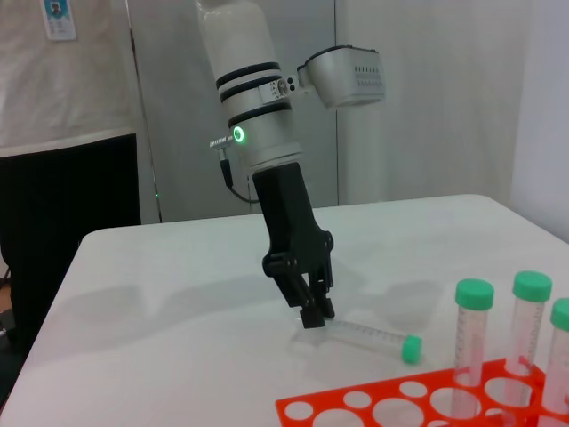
Along the viewing direction, how far away is pixel (x=253, y=295), in cm?
Answer: Roughly 58.5 cm from the viewpoint.
Depth to pixel (x=177, y=93), please. Give it in cm.
Answer: It's roughly 195.2 cm from the lens.
farther from camera: pixel (x=274, y=168) or pixel (x=195, y=175)?
Answer: That's pixel (x=195, y=175).
Please give distance of pixel (x=436, y=316) from pixel (x=516, y=110). Give it in cm.
Answer: About 42.9 cm, straight-line.
For this image, determine the depth of pixel (x=148, y=140). Give it in cm.
Answer: About 201.3 cm.
Pixel (x=253, y=295) is how far from pixel (x=148, y=140), in cm?
Answer: That's roughly 155.2 cm.
How far is pixel (x=436, y=316) from where the picture was taken, in cm?
Answer: It's roughly 54.6 cm from the lens.
